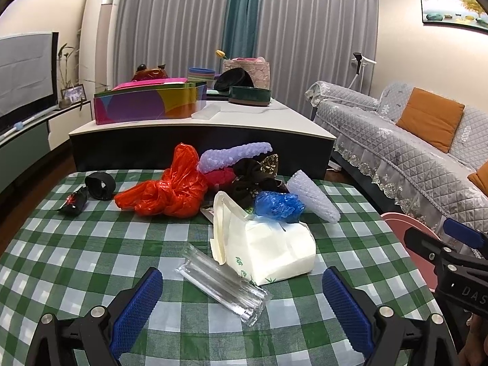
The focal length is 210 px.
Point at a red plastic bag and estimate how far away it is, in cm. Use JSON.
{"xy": [169, 190], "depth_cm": 25.7}
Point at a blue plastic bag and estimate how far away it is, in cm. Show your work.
Location: (279, 207)
Edges: (276, 221), (281, 192)
Size in pixels = sqrt((281 - 276)^2 + (221 - 192)^2) = 29 px
True size ≈ 3.5 cm
Distance from the camera = focal length * true size / size in pixels = 210 * 3.5 / 29 = 25.3 cm
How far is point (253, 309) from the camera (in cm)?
18.5
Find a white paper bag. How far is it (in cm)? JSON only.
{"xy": [267, 247], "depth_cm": 23.5}
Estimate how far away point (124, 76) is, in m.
1.582
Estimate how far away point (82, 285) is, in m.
0.171
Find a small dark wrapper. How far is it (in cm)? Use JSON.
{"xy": [73, 202], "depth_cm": 25.5}
